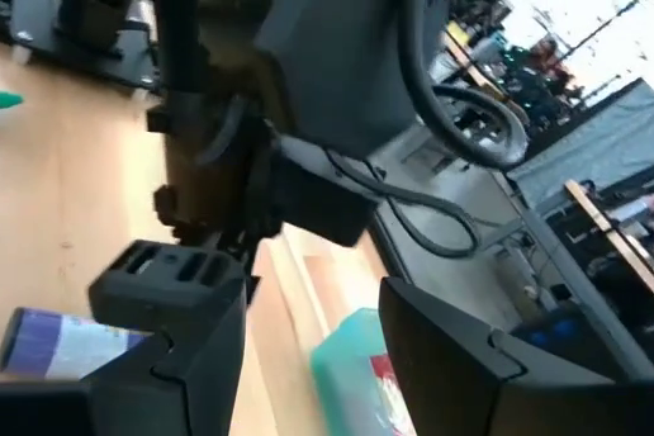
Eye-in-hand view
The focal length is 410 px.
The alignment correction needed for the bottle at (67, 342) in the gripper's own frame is 0.126 meters left and 0.082 meters down.
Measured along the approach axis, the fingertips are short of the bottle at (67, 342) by 0.090 meters.
